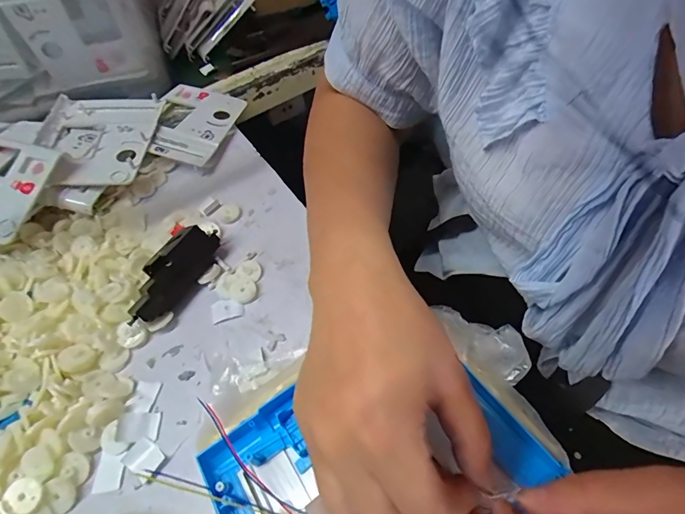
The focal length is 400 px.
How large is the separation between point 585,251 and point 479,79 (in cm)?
11.8

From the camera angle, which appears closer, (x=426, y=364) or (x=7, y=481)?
(x=426, y=364)

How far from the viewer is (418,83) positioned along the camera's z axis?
0.287 metres

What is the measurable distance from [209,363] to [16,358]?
0.151m

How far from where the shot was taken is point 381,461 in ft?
0.522

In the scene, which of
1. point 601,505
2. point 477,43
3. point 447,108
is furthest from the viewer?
point 447,108

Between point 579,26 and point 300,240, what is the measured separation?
26.7 centimetres

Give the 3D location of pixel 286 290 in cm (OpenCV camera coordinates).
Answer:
(-5.0, 3.0, 35.0)

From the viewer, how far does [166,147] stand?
1.509ft

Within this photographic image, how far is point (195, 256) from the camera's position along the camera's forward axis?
14.12 inches

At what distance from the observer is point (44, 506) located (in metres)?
0.263

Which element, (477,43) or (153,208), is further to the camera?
(153,208)

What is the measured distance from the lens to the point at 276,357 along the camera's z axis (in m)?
0.313

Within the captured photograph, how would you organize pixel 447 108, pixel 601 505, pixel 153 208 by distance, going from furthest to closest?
pixel 153 208 → pixel 447 108 → pixel 601 505

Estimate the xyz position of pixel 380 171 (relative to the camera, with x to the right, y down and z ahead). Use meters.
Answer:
(0.028, -0.063, 0.297)

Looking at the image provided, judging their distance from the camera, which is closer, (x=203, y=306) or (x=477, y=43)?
(x=477, y=43)

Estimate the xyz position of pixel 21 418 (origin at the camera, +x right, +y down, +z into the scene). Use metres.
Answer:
(-0.230, 0.116, 0.286)

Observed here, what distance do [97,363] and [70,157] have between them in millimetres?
235

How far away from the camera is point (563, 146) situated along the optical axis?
0.197m

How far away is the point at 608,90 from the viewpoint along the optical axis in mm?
174

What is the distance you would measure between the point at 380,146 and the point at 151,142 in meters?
0.292

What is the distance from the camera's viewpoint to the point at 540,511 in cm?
16.6

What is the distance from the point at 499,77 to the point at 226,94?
0.427 m
